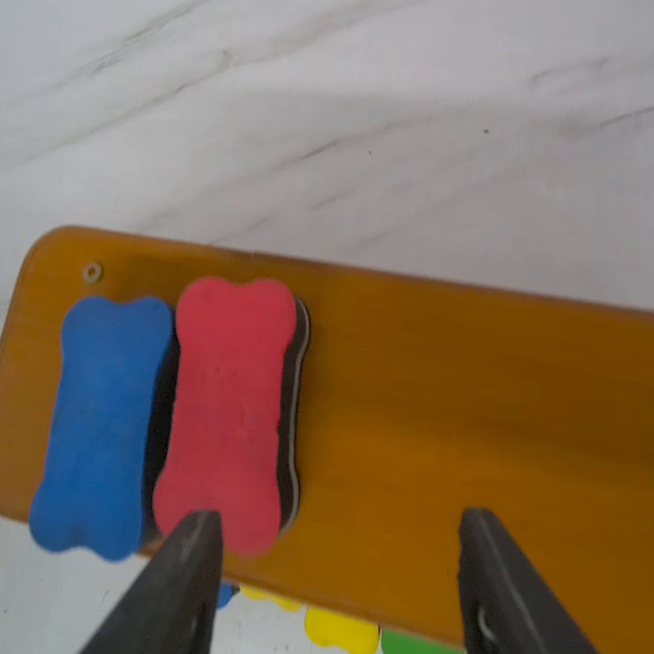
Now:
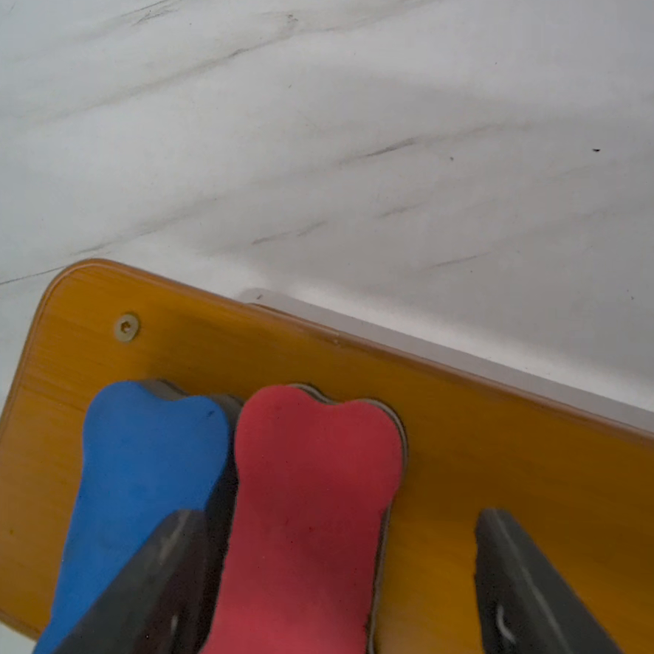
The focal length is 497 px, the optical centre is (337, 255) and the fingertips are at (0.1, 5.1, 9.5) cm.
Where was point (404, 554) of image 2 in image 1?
[313, 399]
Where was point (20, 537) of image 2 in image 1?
[15, 448]
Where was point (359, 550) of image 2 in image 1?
[271, 379]
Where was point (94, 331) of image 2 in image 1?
[67, 279]
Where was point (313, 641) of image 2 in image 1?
[243, 451]
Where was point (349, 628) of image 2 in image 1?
[267, 436]
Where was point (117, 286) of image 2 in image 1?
[83, 243]
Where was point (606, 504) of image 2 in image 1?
[464, 336]
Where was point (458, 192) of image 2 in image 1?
[378, 178]
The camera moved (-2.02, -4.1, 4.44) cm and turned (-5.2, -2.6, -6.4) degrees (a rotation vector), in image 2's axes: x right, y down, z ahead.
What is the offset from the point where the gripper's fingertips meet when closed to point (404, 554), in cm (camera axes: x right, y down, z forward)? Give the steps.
Same point in image 1: (313, 399)
Lens distortion: small
Without the rotation = (313, 399) rotated by (5.2, 2.6, 6.4) degrees = (323, 349)
Parallax in y = 349 - 554 = -205 px
Pixels from centre = 349 - 255 = 94 px
Depth = (focal length · move down - pixels from centre · move ahead) / parallax = (497 · (-4.1) - 94 · 4.44) / (-205) = (-2037.7 - 417.36) / (-205) = -2455.06 / (-205) = 12.0 cm
Right of the camera ≈ 1.6 cm
Down from the camera ≈ 6.8 cm
From the fingertips = (right, down, depth) - fingertips = (1.6, 6.8, 12.0) - (0.1, 5.1, 9.5) = (1.5, 1.7, 2.5) cm
Would closing now pinch that exact spot? no
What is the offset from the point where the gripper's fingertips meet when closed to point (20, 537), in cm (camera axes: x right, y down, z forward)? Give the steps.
Same point in image 1: (15, 448)
Lens distortion: small
Without the rotation = (15, 448) rotated by (5.2, 2.6, 6.4) degrees = (38, 360)
Parallax in y = 360 - 537 = -177 px
Pixels from centre = 360 - 255 = 105 px
Depth = (focal length · move down - pixels from centre · move ahead) / parallax = (497 · (-4.1) - 105 · 4.44) / (-177) = (-2037.7 - 466.2) / (-177) = -2503.9 / (-177) = 14.1 cm
Right of the camera ≈ -9.0 cm
Down from the camera ≈ 7.4 cm
From the fingertips = (right, down, depth) - fingertips = (-9.0, 7.4, 14.1) - (0.1, 5.1, 9.5) = (-9.1, 2.3, 4.6) cm
Would closing now pinch that exact spot? no
